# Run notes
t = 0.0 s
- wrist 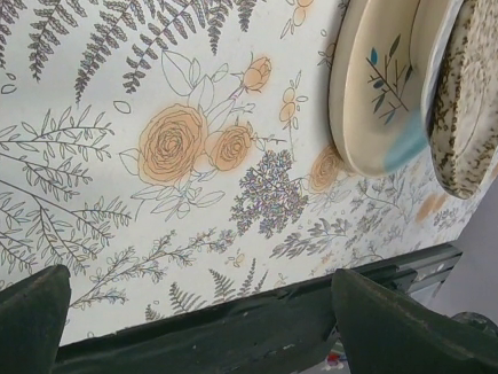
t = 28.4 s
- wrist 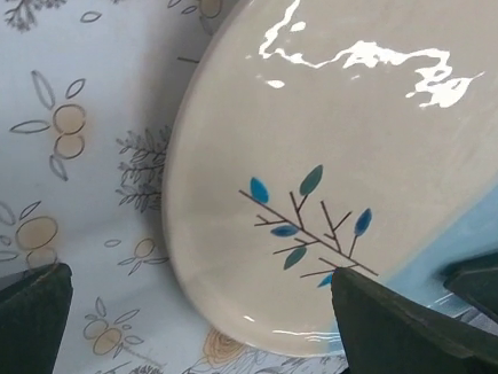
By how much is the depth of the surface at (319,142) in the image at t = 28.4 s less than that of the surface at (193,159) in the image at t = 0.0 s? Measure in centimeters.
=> 5.5 centimetres
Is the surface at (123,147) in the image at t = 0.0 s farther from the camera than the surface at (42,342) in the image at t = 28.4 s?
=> yes
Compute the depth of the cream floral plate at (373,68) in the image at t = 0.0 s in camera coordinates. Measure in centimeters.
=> 29.1 centimetres
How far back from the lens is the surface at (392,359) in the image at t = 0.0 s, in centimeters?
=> 10.3 centimetres
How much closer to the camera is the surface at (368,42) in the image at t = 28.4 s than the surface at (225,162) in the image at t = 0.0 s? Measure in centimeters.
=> 8.0 centimetres
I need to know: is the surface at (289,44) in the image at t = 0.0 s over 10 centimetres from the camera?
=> yes
